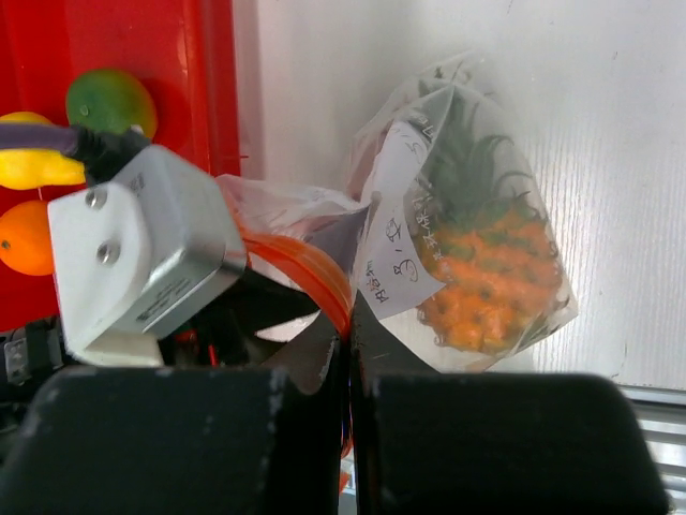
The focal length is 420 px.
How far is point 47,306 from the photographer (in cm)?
47.4

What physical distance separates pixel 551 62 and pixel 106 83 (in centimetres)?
36.3

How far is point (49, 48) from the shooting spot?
0.423 meters

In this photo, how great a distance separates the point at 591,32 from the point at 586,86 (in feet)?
0.125

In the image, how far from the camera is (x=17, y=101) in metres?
0.431

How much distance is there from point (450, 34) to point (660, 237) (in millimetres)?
233

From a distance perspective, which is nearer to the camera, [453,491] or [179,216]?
[453,491]

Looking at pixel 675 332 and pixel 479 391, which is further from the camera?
pixel 675 332

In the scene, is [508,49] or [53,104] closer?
[508,49]

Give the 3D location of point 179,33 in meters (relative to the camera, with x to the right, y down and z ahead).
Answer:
(-0.151, -0.211, 0.385)

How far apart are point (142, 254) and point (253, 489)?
98mm

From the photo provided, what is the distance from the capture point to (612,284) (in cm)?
33.5

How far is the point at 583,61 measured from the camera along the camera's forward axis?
0.309 m

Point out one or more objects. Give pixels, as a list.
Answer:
- zip-top bag (461, 225)

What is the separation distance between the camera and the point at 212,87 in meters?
0.323

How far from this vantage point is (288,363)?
87mm

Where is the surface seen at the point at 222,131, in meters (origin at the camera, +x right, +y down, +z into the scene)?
(-0.098, -0.105, 0.342)

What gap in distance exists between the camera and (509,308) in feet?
0.978
